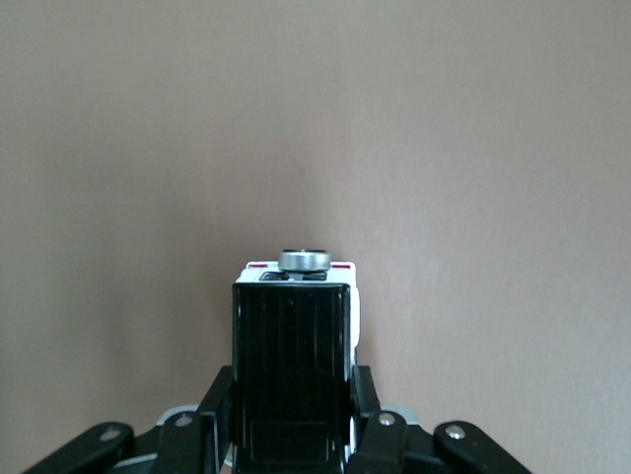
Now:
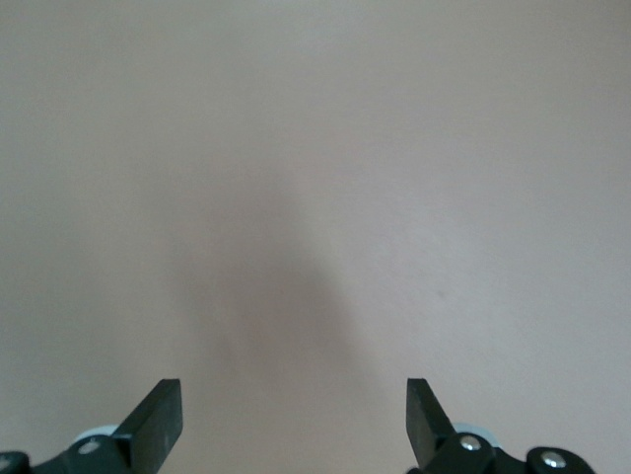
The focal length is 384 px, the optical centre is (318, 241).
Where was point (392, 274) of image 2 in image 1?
[495, 173]
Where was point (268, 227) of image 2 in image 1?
[304, 42]
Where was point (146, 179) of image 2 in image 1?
out of view
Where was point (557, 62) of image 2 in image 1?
out of view
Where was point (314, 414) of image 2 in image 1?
hidden
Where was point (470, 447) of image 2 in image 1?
on the gripper
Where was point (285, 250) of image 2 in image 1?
[323, 88]
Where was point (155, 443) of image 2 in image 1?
on the gripper
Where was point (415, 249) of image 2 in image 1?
[543, 142]
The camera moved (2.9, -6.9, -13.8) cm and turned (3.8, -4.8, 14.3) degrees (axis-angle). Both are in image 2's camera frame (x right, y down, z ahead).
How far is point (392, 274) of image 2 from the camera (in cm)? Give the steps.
Match in image 1: (495, 173)
Lens distortion: small
With the camera's turn undone = (495, 173) rotated by (-3.8, 4.8, -14.3) degrees = (512, 150)
Parallax in y = 150 - 274 = -124 px
Pixels from centre = 150 - 241 = -91 px
Depth = (focal length * move down - pixels from centre * move ahead) / parallax = (384 * (-6.9) - (-91) * (-13.8)) / (-124) = (-2649.6 - 1255.8) / (-124) = -3905.4 / (-124) = 31.5 cm
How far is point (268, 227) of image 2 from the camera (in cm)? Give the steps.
Match in image 1: (304, 42)
Lens distortion: small
With the camera's turn undone = (304, 42) rotated by (-3.8, 4.8, -14.3) degrees = (292, 79)
Parallax in y = 79 - 227 = -148 px
Pixels from centre = 79 - 241 = -162 px
Depth = (focal length * move down - pixels from centre * move ahead) / parallax = (384 * (-6.9) - (-162) * (-13.8)) / (-148) = (-2649.6 - 2235.6) / (-148) = -4885.2 / (-148) = 33.0 cm
